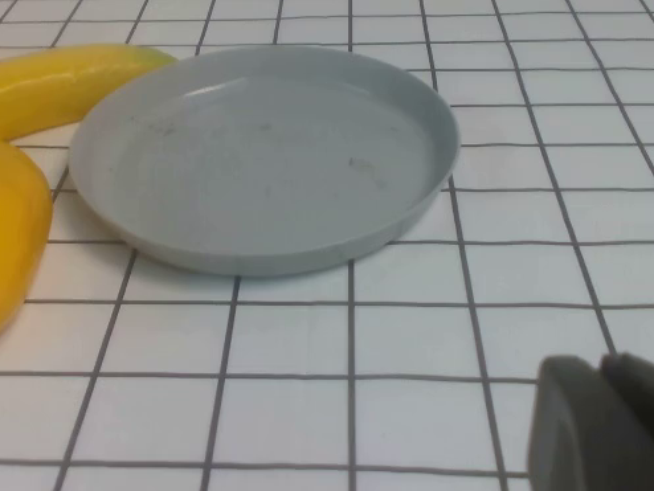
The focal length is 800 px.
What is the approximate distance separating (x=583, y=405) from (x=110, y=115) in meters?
0.372

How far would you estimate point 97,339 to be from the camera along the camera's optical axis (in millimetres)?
321

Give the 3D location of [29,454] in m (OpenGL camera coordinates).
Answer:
(-0.104, -0.073, -0.277)

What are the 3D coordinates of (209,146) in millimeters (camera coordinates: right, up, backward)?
(-62, 52, -423)

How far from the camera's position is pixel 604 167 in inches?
16.17

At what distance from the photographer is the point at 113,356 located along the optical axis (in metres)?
0.314

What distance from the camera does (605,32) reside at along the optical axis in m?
0.532

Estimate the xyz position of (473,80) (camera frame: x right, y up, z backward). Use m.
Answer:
(0.087, 0.098, -0.486)

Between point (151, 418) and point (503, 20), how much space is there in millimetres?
383

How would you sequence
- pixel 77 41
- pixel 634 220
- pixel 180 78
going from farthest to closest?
pixel 77 41, pixel 180 78, pixel 634 220

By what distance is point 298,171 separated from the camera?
1.328ft

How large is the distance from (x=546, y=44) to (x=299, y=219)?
240mm

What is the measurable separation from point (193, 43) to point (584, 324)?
331 millimetres

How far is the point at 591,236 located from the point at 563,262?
0.081ft

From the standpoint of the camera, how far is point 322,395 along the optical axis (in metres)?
0.296

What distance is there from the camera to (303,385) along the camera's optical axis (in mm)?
300

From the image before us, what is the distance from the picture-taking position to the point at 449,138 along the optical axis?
1.356 ft

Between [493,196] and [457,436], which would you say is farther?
[493,196]

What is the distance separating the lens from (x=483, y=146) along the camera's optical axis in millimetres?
428

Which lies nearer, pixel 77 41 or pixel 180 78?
pixel 180 78

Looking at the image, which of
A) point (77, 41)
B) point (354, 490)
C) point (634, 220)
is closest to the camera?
point (354, 490)

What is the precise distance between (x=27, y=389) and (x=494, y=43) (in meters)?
0.365

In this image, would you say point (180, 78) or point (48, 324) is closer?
point (48, 324)
